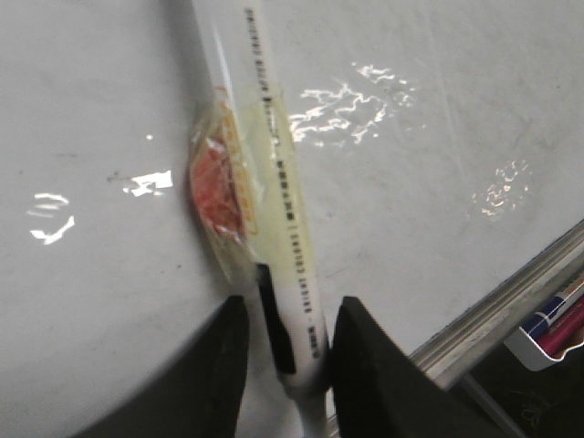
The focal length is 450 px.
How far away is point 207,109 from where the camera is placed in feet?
0.40

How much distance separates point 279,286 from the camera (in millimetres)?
106

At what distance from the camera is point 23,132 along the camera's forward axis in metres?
0.10

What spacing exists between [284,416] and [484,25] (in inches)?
6.47

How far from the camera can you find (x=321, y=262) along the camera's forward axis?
145mm

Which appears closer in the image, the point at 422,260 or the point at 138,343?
the point at 138,343

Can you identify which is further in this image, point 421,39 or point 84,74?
point 421,39

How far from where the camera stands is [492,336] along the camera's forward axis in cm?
18.6

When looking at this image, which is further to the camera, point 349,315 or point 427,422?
point 349,315

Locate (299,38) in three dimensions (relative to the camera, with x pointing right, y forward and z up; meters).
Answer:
(0.002, 0.136, 0.049)

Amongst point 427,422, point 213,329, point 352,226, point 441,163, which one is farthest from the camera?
point 441,163

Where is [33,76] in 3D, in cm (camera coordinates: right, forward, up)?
(-5.7, 10.0, 2.7)

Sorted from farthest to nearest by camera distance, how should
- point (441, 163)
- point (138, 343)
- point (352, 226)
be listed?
point (441, 163) → point (352, 226) → point (138, 343)

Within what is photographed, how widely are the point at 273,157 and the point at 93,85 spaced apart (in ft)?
0.15

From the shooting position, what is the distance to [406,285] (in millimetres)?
166

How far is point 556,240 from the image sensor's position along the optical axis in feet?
0.71

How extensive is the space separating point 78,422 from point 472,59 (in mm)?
178

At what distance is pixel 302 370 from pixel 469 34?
0.14m

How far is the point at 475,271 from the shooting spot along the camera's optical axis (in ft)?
0.61

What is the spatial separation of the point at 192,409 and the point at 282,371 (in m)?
0.05

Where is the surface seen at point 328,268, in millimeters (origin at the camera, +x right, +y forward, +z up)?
(12, 146, -22)

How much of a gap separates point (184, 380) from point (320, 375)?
45mm

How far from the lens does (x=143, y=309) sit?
0.12 meters
